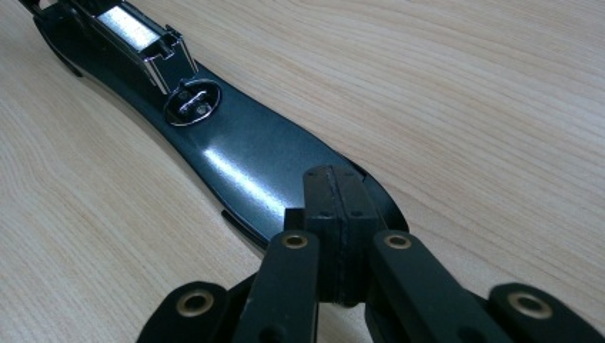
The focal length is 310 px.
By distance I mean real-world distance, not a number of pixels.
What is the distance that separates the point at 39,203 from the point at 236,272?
0.100 m

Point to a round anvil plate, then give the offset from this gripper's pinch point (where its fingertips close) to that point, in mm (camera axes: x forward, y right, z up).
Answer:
(193, 100), offset (28, -58, 41)

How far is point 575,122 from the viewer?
0.466 ft

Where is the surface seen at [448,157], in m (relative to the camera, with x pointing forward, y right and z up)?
(0.138, 0.066, 0.006)

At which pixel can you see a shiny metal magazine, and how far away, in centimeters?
(134, 29), 12.8 centimeters

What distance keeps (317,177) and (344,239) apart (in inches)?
0.89

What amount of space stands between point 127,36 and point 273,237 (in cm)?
11.0

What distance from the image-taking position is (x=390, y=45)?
0.572ft

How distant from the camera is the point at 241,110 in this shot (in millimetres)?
139

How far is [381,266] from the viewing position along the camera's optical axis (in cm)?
6.4

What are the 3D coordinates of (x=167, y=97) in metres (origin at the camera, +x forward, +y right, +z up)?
(0.141, -0.061, 0.034)

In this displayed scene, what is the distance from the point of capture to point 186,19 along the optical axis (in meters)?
0.199

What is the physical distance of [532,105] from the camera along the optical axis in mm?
148

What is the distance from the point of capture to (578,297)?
0.354 feet

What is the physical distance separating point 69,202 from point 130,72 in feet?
0.221

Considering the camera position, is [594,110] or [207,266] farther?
[594,110]

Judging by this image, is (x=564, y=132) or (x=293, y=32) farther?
(x=293, y=32)

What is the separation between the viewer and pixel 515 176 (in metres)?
0.131

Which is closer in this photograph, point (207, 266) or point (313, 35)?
point (207, 266)
